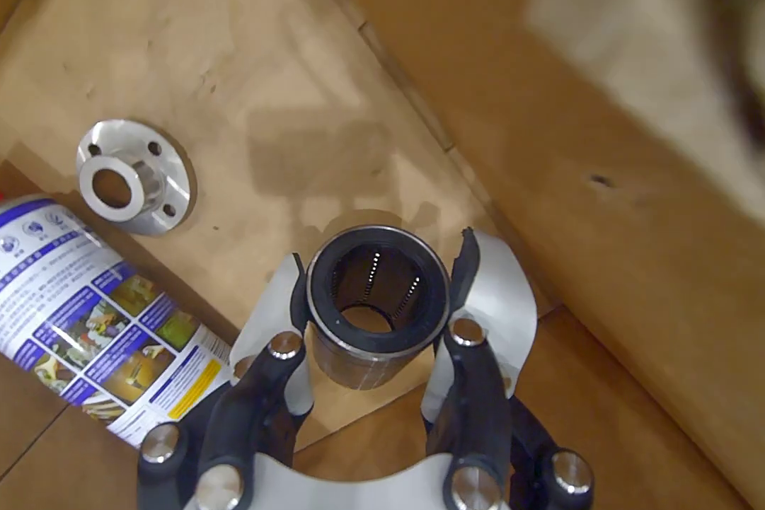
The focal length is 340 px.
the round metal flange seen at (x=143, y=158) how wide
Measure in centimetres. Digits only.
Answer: 5.8
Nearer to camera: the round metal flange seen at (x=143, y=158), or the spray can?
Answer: spray can
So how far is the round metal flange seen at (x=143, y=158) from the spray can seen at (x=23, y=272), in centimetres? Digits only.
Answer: 6.8
